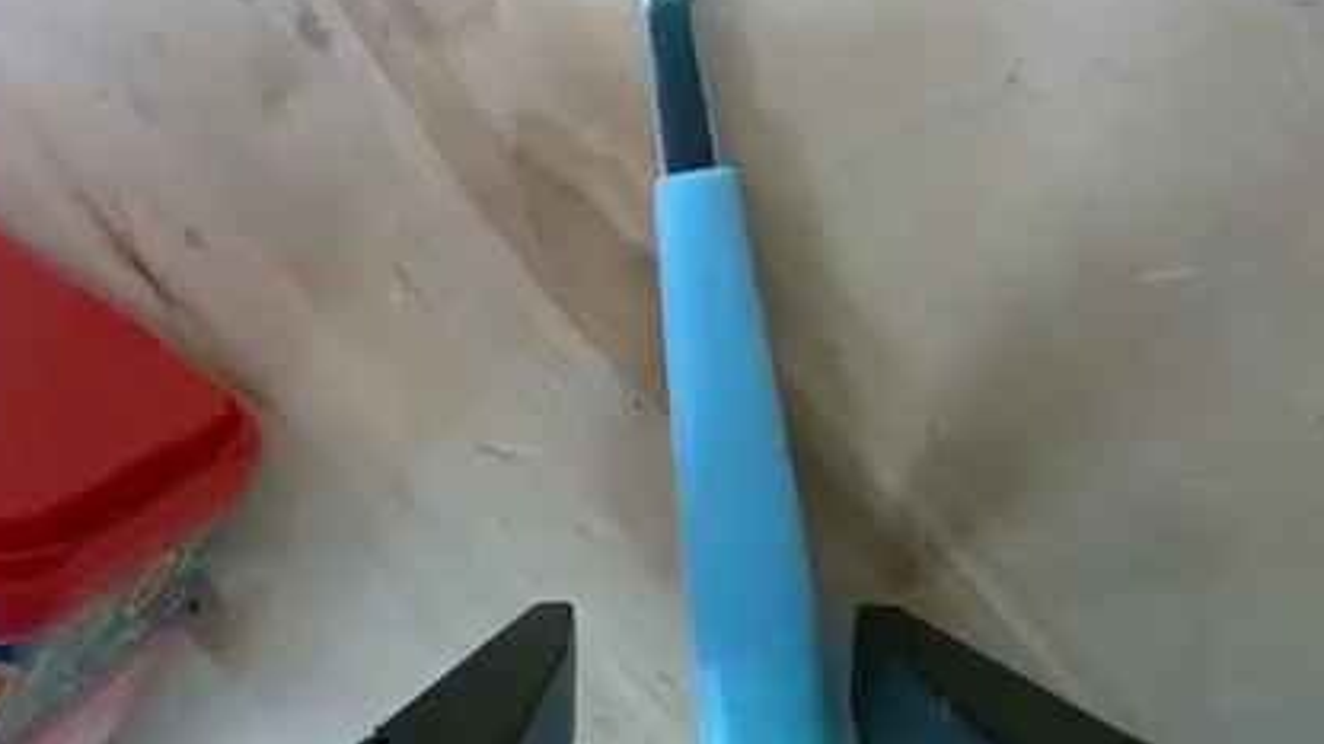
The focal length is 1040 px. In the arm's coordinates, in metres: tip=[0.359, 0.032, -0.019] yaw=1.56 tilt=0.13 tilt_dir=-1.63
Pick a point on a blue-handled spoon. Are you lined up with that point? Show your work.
Blue-handled spoon: at (738, 649)
Spot straight below the gripper: (723, 643)
Gap right in the picture ≈ 0.002 m
Gap up in the picture ≈ 0.007 m
Picture right, in the arm's axes = (cos(yaw), sin(yaw)) = (cos(1.56), sin(1.56)) = (0.011, 1.000)
Picture up, in the arm's axes = (-sin(yaw), cos(yaw)) = (-1.000, 0.011)
Move = gap right · picture right + gap up · picture up = 0.002 · (0.011, 1.000) + 0.007 · (-1.000, 0.011) = (-0.007, 0.002) m
New position = tip + move = (0.359, 0.032) + (-0.007, 0.002) = (0.352, 0.034) m
Length of the move = √((-0.007)² + 0.002²) = 0.007 m
Lined up (within 0.02 m)? 0.007 < 0.02, so yes
